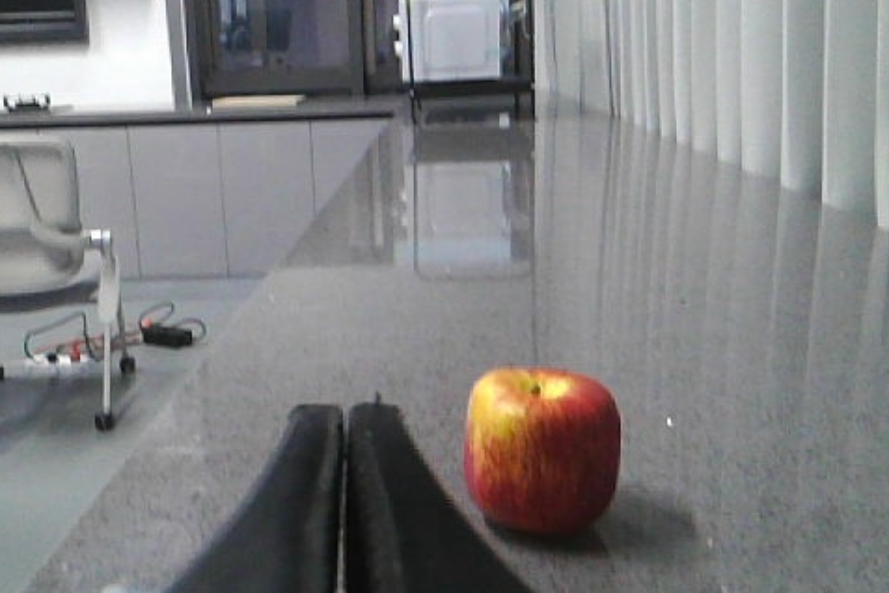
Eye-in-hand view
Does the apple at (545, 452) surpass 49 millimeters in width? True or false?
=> True
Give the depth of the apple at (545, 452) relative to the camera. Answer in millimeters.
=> 386
